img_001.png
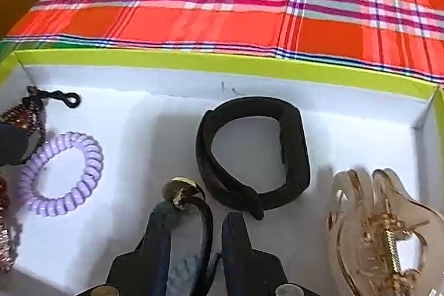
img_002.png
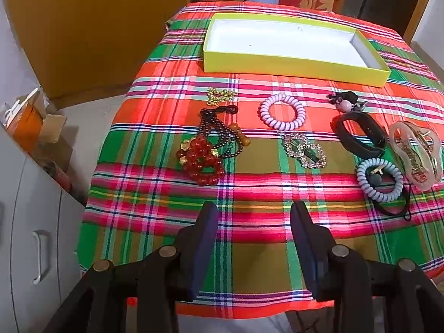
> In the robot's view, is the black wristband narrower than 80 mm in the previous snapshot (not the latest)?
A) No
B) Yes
B
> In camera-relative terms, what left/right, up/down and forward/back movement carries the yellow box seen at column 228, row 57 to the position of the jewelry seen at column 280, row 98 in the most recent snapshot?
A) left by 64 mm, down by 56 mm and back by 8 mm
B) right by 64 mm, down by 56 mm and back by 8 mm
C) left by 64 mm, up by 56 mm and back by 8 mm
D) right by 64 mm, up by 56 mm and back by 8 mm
B
